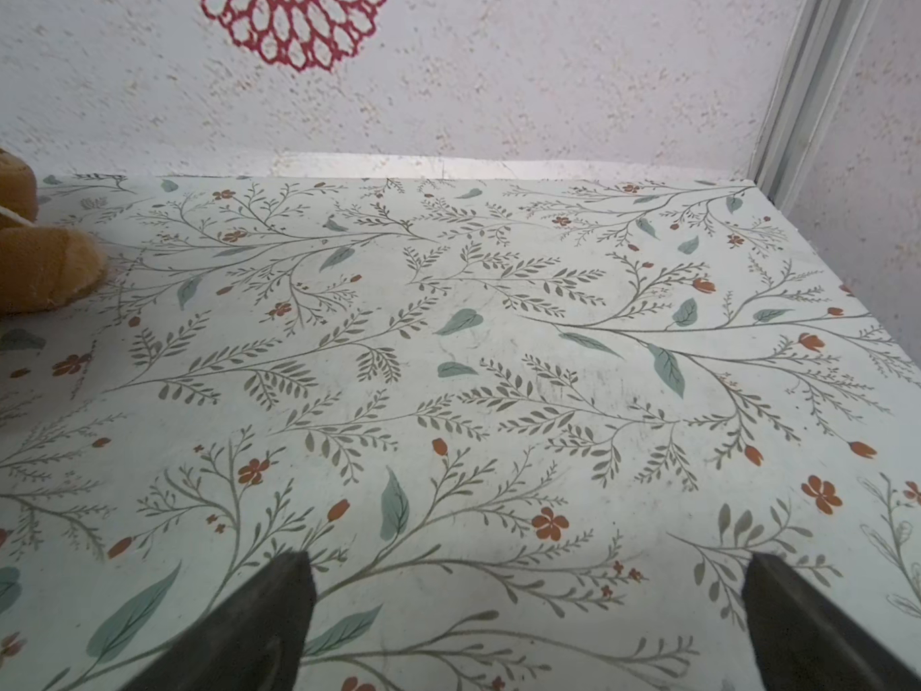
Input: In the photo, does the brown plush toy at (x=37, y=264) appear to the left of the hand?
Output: yes
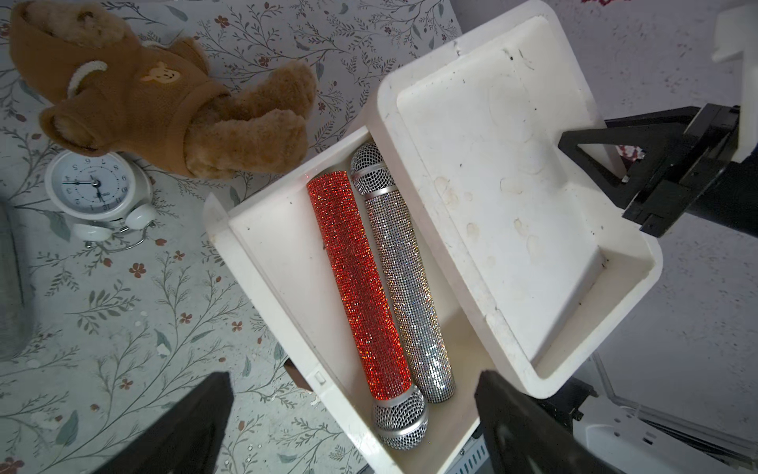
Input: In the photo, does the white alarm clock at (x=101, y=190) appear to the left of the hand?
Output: yes
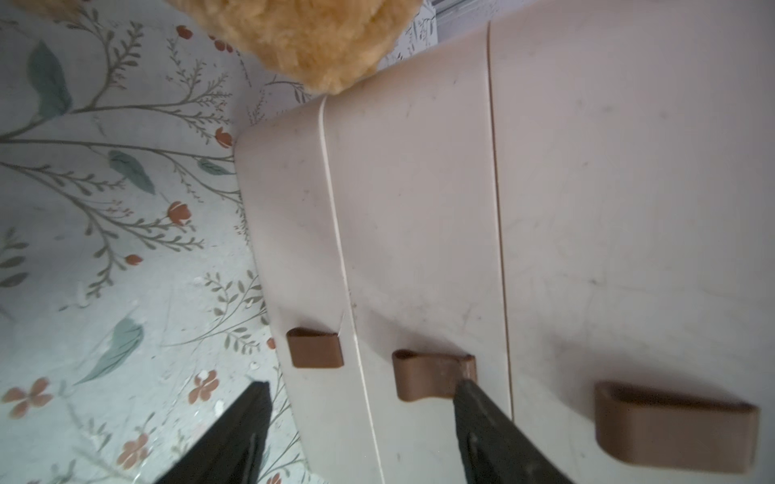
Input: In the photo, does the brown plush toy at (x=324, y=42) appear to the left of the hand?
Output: yes
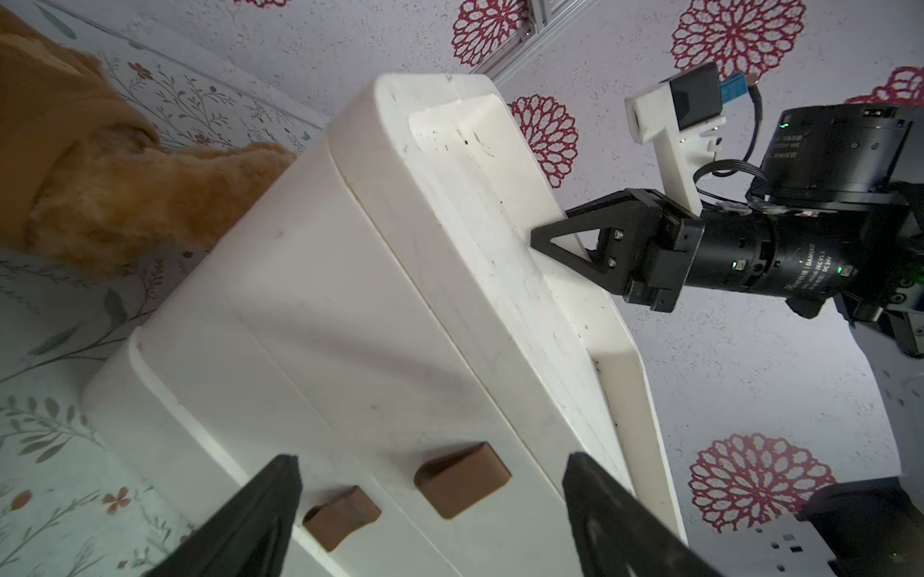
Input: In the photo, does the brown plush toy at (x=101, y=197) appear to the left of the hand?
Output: yes
